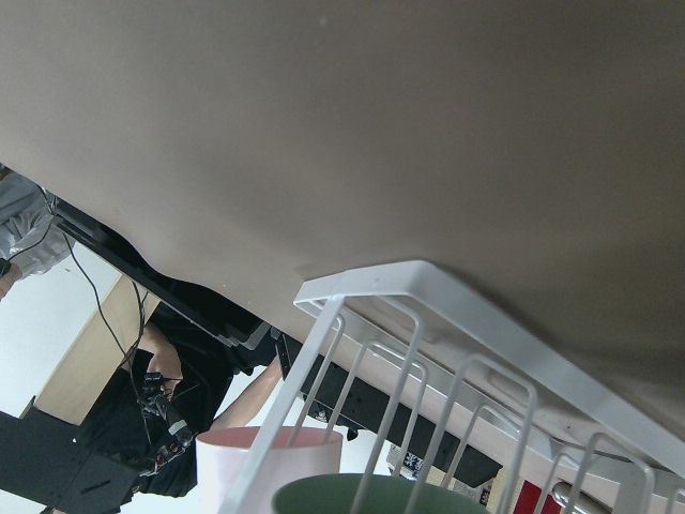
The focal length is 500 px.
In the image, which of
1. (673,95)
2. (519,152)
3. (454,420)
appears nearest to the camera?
(673,95)

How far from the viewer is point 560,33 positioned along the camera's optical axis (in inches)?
2.92

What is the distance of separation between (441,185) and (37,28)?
138 mm

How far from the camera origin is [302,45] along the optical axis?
0.10 m

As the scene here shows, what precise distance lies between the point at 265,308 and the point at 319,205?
29.0 centimetres

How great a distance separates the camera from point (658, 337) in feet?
0.47

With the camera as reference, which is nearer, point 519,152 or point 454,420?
point 519,152

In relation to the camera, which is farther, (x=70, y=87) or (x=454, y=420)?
(x=454, y=420)

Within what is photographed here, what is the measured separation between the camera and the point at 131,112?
0.18 m

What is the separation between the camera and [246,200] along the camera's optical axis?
21.1 centimetres

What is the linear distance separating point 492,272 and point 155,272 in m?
0.44

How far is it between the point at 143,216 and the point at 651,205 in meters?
0.32

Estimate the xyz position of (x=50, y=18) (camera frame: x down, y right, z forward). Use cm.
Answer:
(-7.2, -8.8, 14.8)

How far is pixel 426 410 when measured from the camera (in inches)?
22.13

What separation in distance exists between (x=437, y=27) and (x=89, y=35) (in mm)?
113

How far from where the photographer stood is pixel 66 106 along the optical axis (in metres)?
0.21

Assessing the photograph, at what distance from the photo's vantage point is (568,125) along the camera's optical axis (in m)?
0.09

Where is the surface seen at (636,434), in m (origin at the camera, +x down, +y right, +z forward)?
(0.072, 0.122, 0.206)

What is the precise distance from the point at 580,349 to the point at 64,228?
1.601 feet

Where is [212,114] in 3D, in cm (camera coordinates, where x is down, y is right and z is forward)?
(-4.5, -4.0, 15.4)

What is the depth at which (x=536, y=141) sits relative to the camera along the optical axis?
0.318ft

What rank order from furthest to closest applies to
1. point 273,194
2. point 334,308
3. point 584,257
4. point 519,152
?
point 334,308
point 273,194
point 584,257
point 519,152

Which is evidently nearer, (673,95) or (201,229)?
(673,95)
